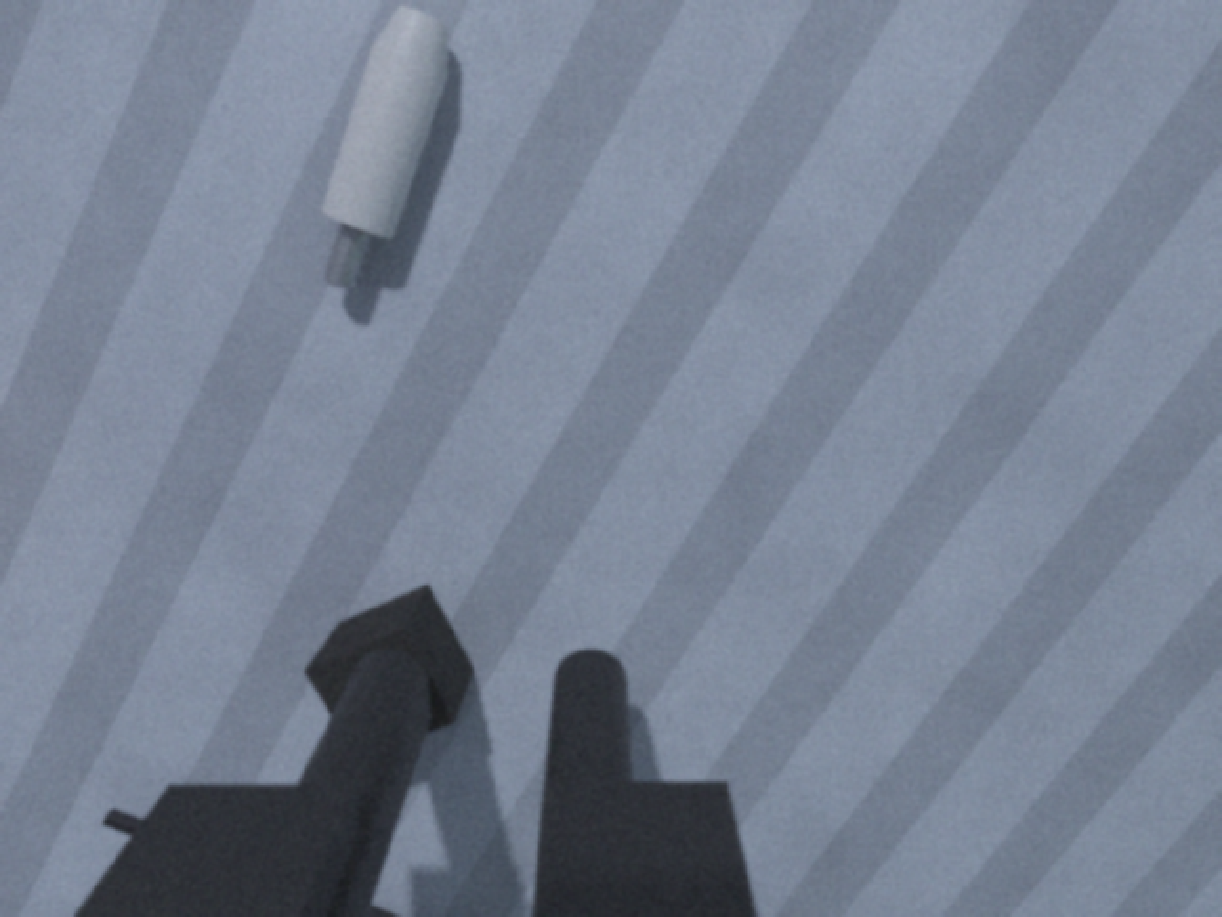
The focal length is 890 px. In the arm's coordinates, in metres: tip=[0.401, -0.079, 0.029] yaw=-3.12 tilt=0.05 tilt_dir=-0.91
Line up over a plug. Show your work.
Plug: pixel (384, 138)
Where the gripper would land: (509, 632)
Offset right in the image ≈ -0.015 m
Offset up in the image ≈ 0.091 m
Image right, in the arm's axes = (cos(yaw), sin(yaw)) = (cos(-3.12), sin(-3.12)) = (-1.000, -0.022)
Image up, in the arm's axes = (-sin(yaw), cos(yaw)) = (0.022, -1.000)
Move = offset right × image right + offset up × image up = -0.015 × (-1.000, -0.022) + 0.091 × (0.022, -1.000) = (0.017, -0.091) m
Target = tip + move = (0.401, -0.079) + (0.017, -0.091) = (0.418, -0.170) m
Distance to move = √(0.017² + (-0.091)²) = 0.093 m
Lined up already (within 0.02 m)? 0.093 ≥ 0.02, so no
